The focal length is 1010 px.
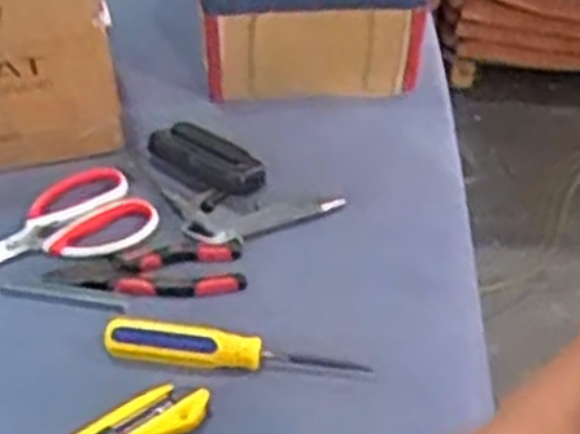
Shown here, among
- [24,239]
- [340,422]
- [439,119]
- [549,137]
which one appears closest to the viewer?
[340,422]

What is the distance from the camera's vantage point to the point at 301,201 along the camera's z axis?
0.88 m

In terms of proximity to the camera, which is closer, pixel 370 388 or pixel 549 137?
pixel 370 388

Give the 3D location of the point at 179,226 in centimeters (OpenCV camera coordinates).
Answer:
(-9.2, 0.8, 85.8)

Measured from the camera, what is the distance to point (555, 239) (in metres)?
1.94

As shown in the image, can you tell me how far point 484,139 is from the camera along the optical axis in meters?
2.02

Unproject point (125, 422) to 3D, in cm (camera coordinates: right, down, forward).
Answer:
(-11.3, 14.2, 69.7)

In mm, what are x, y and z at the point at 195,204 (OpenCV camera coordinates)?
(-80, -11, 873)

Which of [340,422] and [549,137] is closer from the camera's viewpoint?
[340,422]

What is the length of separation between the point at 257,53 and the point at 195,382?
0.35 m

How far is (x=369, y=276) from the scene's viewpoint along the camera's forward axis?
826 millimetres

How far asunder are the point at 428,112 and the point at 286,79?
0.14m

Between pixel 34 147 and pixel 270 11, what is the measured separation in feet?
0.79

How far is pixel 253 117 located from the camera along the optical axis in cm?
96.5

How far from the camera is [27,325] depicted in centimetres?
79.0

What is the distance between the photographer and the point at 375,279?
2.706ft

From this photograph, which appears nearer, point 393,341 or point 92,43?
point 393,341

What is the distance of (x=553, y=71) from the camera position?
214.0 centimetres

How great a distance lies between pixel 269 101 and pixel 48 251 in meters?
0.27

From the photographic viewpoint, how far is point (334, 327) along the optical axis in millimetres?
781

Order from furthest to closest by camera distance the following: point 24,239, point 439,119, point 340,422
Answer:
point 439,119 > point 24,239 > point 340,422

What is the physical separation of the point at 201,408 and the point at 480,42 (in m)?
1.54

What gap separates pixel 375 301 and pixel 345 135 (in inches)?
8.09
